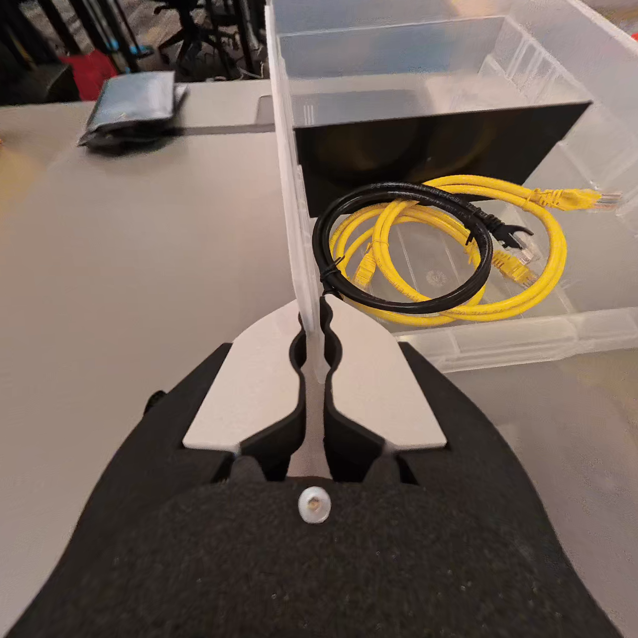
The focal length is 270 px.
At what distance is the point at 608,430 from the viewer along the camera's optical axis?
18.6 centimetres

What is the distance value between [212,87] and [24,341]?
1.620 feet

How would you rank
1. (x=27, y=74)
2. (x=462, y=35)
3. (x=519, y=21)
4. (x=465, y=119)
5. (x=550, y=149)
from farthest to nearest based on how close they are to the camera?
(x=27, y=74) → (x=462, y=35) → (x=519, y=21) → (x=550, y=149) → (x=465, y=119)

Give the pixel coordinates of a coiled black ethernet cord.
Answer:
(397, 303)

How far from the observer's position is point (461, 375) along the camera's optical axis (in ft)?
0.680

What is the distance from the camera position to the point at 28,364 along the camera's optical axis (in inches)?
8.72

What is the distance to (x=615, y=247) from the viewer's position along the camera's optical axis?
21.8 cm

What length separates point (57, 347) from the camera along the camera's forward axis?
229 millimetres

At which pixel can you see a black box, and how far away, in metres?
[431, 145], 0.185 metres

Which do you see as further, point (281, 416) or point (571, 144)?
point (571, 144)

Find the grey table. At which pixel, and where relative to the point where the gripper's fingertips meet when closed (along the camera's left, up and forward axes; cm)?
[138, 259], offset (18.5, 5.2, 13.3)

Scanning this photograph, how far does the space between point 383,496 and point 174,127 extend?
531 millimetres

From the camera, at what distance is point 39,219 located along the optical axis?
31.1 cm

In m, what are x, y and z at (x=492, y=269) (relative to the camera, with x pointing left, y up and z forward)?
(-0.149, 0.042, 0.229)

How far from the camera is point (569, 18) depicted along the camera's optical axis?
0.183 meters

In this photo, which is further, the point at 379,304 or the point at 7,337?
the point at 7,337

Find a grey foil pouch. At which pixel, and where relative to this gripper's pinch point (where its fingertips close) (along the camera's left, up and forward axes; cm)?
[134, 107], offset (25.2, 28.1, 22.4)

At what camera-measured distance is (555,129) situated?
180mm

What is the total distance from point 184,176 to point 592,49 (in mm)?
388

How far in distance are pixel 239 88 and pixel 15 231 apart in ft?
1.303

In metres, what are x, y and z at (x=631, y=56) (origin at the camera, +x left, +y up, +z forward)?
(-0.178, 0.150, 0.153)
